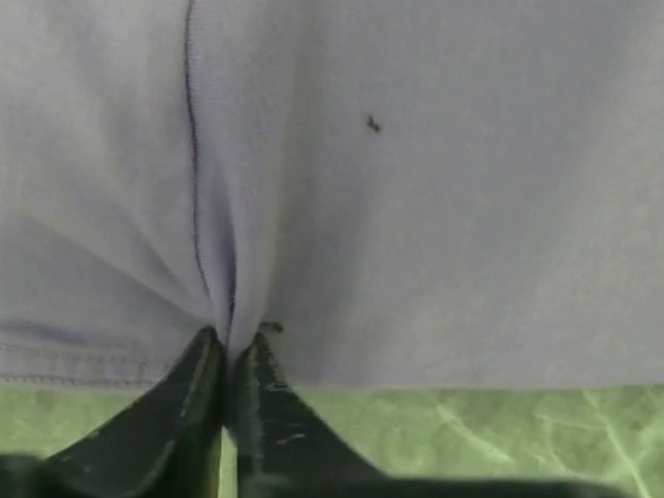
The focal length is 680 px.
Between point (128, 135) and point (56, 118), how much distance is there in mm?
14

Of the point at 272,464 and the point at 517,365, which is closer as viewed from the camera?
the point at 272,464

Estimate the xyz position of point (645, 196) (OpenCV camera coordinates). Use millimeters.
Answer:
(61, -10, 139)

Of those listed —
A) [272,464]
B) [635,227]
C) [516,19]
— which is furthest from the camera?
[635,227]

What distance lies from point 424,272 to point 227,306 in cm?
4.2

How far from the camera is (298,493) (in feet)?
0.107

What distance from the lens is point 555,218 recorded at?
14.0 centimetres

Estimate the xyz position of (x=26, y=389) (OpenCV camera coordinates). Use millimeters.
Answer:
(-73, 34, 154)

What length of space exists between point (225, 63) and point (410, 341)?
72 millimetres

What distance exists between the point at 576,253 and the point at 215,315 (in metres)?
0.076

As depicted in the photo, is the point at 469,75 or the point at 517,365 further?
the point at 517,365

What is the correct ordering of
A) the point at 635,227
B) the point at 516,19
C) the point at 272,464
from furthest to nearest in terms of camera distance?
the point at 635,227 → the point at 516,19 → the point at 272,464

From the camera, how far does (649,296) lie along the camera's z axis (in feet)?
0.492

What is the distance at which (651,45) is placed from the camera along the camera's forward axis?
0.410ft

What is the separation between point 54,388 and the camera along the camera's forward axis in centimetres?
15.2

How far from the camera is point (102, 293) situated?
0.143 m

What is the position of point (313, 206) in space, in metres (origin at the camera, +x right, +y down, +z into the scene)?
(-0.004, -0.008, 0.136)

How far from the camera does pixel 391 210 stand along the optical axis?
13.8 centimetres

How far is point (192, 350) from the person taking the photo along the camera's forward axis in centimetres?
12.6

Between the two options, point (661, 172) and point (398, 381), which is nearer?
point (661, 172)

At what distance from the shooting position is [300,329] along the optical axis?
0.149 metres

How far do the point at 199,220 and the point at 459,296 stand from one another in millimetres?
57
